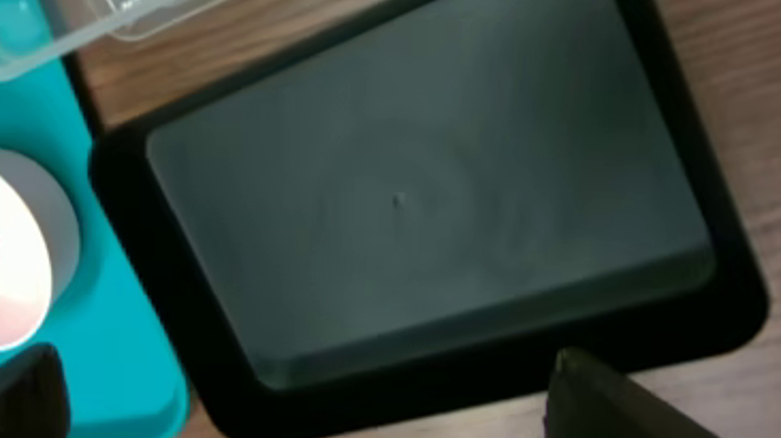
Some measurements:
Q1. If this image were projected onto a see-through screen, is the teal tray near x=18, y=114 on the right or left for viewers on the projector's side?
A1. left

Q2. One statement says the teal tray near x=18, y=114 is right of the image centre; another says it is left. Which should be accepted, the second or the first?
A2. the second

